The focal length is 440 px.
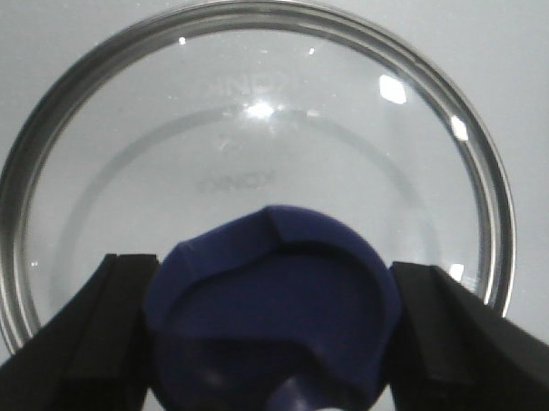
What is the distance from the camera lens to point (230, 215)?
19.4 cm

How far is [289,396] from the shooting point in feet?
0.282

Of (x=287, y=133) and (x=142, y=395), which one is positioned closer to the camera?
(x=142, y=395)

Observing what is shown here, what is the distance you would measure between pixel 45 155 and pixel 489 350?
5.14 inches

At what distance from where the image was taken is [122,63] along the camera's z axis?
139 mm

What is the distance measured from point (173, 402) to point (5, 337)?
81mm

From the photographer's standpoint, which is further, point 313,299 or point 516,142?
point 516,142

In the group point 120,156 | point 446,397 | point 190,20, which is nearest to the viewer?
point 446,397

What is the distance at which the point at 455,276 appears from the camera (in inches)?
7.96

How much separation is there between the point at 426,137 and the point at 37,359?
0.169 meters

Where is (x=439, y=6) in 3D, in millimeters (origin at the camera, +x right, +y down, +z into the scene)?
(70, -84, 186)

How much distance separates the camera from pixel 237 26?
0.142 meters

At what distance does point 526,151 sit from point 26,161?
0.645 feet

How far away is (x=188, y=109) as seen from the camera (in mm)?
187

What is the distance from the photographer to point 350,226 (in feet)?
0.645

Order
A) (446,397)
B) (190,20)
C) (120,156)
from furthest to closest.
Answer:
(120,156) → (190,20) → (446,397)

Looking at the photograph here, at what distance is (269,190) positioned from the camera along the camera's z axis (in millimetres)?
194

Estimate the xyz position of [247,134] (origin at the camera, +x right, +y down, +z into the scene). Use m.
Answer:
(-0.012, -0.030, 0.190)

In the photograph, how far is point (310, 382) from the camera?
8.7cm

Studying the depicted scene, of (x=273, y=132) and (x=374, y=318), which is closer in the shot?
(x=374, y=318)

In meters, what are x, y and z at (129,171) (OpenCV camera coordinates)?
(-0.062, -0.014, 0.189)

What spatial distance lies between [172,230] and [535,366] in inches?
5.85
